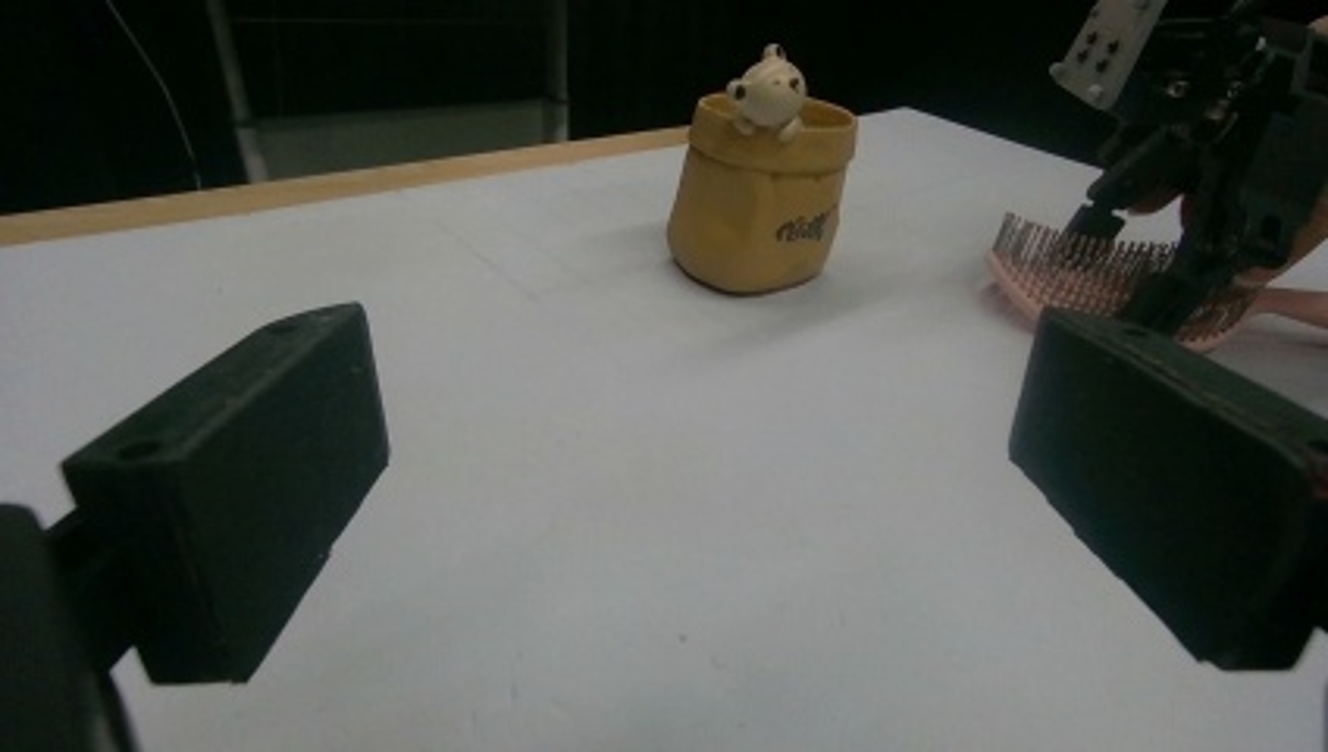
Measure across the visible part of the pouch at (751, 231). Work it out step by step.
True size ~ 7.2 cm
Edges: (739, 292), (772, 133)
Apparent size = sqrt((772 - 739)**2 + (292 - 133)**2) = 162 px
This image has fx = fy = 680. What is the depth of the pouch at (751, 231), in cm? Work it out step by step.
Distance = focal length * true size / apparent size = 680 * 7.2 / 162 = 30.2 cm
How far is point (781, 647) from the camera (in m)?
0.17
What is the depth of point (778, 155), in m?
0.29
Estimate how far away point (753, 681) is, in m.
0.16
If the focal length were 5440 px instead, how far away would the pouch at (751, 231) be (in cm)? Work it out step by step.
Distance = focal length * true size / apparent size = 5440 * 7.2 / 162 = 241.8 cm
